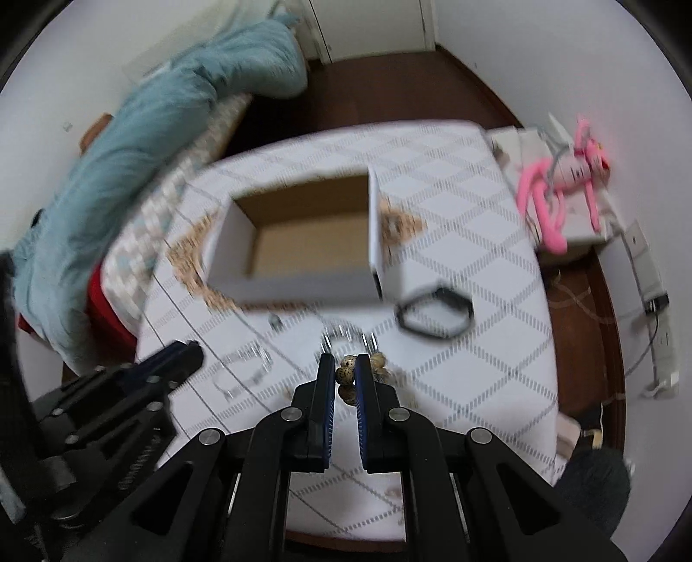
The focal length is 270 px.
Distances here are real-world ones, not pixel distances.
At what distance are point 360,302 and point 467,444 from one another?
0.720 feet

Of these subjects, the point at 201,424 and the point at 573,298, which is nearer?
the point at 201,424

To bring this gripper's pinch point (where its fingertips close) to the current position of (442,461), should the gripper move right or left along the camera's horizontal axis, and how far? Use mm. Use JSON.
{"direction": "right", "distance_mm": 23}

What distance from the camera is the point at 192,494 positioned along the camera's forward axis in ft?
0.132

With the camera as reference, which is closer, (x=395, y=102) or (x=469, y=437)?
(x=469, y=437)

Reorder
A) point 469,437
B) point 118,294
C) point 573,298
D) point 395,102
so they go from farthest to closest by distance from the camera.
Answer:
point 395,102 > point 573,298 > point 118,294 > point 469,437

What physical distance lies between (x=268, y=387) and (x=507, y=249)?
0.304m

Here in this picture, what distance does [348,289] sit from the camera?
25.1 cm

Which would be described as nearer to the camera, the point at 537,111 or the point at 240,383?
the point at 240,383

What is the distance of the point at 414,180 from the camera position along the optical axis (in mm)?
321

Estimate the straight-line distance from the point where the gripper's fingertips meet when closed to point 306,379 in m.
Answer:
0.145

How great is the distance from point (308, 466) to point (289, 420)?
0.60 inches

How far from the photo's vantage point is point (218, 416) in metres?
0.263

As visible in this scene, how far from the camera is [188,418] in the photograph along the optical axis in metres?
0.269

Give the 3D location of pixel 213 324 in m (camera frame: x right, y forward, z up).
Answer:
(-0.165, 0.309, -0.039)

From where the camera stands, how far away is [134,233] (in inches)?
15.58

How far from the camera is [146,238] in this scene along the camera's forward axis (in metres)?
0.406

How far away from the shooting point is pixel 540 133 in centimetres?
55.8

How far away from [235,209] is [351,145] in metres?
0.208

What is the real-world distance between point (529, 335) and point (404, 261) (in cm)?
15.7

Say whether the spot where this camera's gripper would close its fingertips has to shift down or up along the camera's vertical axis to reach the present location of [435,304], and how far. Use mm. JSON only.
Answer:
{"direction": "up", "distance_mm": 26}

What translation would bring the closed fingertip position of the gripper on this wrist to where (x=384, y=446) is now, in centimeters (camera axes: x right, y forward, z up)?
(1.0, -6.2, -0.7)

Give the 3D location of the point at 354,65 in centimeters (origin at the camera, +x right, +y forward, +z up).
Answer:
(7.3, 139.9, 165.4)

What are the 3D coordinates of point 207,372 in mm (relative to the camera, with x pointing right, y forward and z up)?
(-168, 287, -96)

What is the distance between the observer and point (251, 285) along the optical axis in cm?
24.6

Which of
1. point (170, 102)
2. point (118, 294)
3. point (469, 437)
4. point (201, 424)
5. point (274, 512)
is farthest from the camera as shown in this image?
point (170, 102)

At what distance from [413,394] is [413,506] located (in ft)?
0.659
